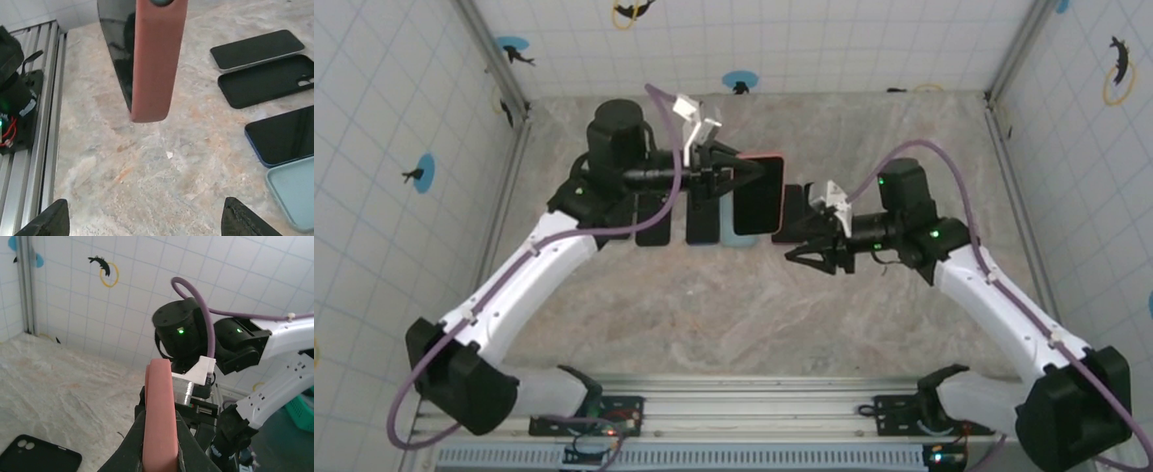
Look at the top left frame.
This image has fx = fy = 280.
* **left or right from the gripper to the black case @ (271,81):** right
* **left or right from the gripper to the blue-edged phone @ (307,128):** right
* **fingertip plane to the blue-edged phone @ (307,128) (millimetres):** 246
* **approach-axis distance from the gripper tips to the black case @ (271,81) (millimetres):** 340
